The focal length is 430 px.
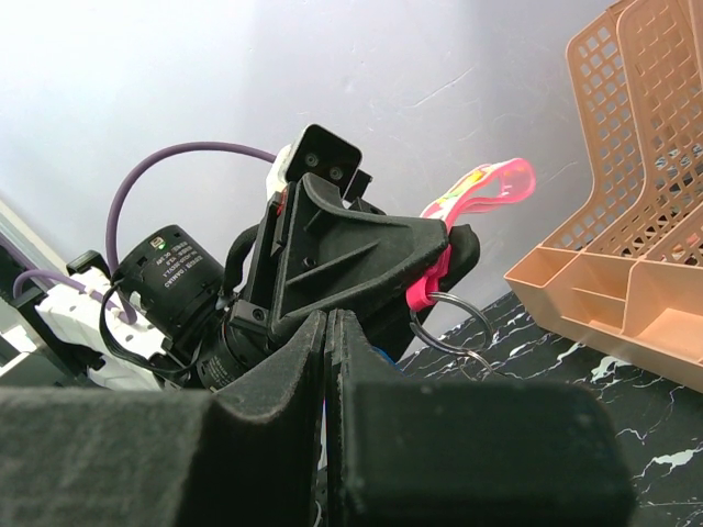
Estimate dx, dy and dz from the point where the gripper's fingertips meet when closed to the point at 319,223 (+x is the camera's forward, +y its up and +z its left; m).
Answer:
(0.065, 0.039, 0.008)

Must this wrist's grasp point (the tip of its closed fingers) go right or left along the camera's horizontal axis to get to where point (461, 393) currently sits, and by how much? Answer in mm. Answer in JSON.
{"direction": "right", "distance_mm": 17}

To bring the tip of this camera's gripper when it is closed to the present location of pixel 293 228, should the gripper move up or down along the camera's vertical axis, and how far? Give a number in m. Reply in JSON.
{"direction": "up", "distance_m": 0.036}

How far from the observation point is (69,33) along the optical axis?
0.63m

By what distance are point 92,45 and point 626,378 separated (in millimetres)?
822

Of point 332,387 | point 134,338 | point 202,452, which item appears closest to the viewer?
point 202,452

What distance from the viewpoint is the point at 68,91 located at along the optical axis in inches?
25.99

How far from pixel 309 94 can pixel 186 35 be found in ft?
0.65

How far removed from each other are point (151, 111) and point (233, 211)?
0.20 metres

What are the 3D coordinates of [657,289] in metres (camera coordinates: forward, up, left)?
(0.416, -0.021, -0.297)

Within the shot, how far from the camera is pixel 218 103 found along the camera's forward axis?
659mm

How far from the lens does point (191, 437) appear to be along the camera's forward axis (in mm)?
31

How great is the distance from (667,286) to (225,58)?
63.0 cm

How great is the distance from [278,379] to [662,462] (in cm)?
39.3

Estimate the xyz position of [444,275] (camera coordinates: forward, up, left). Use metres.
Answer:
(0.151, -0.003, -0.032)

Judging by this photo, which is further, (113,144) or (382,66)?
(113,144)

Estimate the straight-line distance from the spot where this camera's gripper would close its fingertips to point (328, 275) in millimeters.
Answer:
38

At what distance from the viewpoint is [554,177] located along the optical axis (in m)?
0.67

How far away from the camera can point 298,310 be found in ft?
0.58

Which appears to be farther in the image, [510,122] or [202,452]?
[510,122]

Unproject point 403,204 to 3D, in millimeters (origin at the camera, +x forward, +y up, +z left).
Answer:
(701, 102, -83)

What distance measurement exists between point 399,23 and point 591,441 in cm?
68.6

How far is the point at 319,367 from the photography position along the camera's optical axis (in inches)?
3.70

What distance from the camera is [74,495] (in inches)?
1.13

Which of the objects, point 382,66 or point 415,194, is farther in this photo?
point 415,194

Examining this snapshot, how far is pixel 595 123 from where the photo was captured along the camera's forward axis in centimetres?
55.9

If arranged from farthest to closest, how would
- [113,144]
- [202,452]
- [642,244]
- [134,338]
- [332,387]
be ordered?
[113,144] → [642,244] → [134,338] → [332,387] → [202,452]
